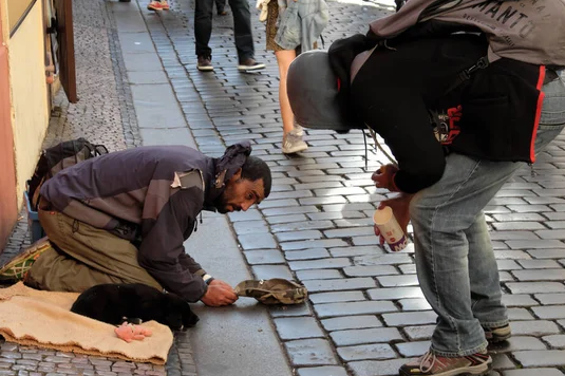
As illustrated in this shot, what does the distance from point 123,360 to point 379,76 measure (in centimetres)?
155

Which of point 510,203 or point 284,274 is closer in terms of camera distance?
point 284,274

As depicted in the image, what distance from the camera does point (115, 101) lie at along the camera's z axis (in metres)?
8.52

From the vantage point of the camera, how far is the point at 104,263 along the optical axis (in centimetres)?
455

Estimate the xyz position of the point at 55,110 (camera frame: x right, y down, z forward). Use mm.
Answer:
(-1869, -639, 8171)

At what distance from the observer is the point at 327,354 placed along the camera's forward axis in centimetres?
430

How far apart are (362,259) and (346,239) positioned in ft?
1.03

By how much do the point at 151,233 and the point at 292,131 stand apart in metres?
2.94

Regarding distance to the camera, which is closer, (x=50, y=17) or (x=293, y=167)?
(x=293, y=167)

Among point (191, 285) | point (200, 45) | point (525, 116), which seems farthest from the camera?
point (200, 45)

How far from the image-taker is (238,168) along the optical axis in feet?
14.3

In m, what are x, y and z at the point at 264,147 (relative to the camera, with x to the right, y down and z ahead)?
(-0.13, -0.30, 7.40)

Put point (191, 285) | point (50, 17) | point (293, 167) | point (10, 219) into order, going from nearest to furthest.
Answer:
point (191, 285) < point (10, 219) < point (293, 167) < point (50, 17)

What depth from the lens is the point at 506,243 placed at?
5.56 m

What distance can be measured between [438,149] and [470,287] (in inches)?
33.5

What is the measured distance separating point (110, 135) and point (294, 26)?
1.58m

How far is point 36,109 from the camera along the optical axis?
695 centimetres

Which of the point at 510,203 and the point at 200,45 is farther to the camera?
the point at 200,45

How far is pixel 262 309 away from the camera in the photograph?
4.73 metres

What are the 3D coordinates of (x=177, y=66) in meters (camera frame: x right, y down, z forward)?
(-1.06, -1.24, 10.11)

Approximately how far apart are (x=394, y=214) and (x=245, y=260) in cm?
148

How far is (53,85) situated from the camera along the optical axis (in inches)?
342

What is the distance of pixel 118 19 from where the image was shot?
12.7 metres
